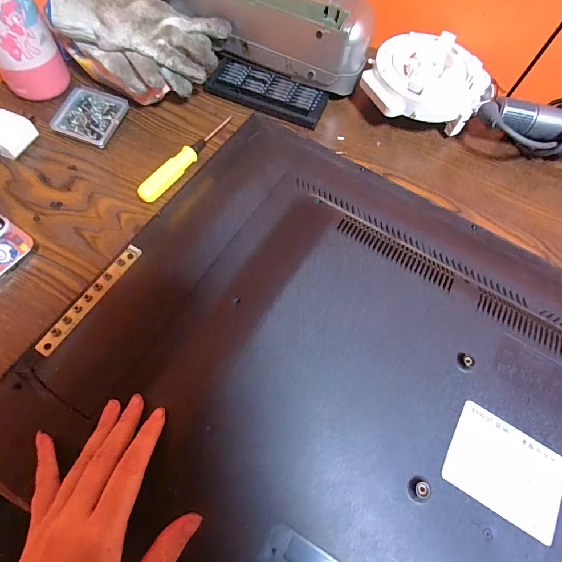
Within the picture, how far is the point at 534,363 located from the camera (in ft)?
0.906

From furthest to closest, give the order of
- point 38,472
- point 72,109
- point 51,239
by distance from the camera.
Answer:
point 72,109, point 51,239, point 38,472

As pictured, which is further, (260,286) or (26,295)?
(26,295)

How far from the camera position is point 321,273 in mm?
292

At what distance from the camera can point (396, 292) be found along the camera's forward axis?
290mm

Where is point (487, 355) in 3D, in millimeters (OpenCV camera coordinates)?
(163, 59, 275)

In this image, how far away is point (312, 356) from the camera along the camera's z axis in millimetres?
267

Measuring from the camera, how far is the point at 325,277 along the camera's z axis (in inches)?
11.44

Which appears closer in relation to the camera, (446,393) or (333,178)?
(446,393)

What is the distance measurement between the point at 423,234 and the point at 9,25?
465 mm

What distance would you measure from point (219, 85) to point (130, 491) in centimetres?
46.0

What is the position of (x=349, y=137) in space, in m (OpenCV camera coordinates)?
(0.090, -0.188, 0.458)

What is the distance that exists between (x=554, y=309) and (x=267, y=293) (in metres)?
0.268

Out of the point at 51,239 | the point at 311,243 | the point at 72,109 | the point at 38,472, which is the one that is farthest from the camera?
the point at 72,109

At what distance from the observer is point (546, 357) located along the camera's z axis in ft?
0.921

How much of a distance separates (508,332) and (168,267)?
30.0 cm

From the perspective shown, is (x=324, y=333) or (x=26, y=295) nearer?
(x=324, y=333)

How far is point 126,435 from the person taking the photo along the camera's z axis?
0.768 ft

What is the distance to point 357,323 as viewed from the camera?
27.8 centimetres

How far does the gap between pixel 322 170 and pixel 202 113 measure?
19.1 centimetres

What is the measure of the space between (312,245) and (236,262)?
70mm

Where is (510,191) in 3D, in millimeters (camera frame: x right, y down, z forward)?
(294, -115, 445)

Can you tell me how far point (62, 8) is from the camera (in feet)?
1.223
